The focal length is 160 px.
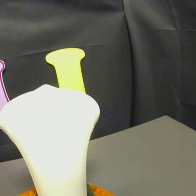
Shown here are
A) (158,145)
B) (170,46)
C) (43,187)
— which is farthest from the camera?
(170,46)

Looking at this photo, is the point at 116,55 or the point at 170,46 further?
the point at 116,55

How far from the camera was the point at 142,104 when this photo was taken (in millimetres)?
892

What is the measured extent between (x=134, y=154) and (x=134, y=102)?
2.236 feet

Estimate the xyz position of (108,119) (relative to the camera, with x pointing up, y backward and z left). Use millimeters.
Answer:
(-133, -869, -58)

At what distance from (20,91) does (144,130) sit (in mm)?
513

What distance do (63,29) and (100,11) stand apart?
246 millimetres

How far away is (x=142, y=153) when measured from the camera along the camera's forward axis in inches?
10.86

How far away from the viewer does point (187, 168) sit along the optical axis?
0.222m

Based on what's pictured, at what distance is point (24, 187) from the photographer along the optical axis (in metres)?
0.212

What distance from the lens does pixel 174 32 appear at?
627 mm

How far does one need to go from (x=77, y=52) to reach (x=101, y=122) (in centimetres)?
43.0

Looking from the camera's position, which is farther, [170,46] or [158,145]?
[170,46]

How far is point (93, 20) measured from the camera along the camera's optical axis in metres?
0.696

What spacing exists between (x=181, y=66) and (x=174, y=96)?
0.171 m

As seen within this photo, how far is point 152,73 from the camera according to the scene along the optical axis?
79.8 centimetres

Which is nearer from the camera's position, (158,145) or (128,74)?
(158,145)

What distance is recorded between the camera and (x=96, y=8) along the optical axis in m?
0.686

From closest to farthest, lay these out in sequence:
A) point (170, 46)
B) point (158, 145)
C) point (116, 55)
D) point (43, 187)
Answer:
point (43, 187) → point (158, 145) → point (170, 46) → point (116, 55)

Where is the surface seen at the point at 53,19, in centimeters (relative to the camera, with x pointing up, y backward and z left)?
(41.0, -60.3, 17.3)

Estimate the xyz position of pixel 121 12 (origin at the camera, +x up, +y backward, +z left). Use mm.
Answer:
(552, -761, -157)

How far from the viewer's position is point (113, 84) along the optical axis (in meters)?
0.835

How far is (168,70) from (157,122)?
457 millimetres
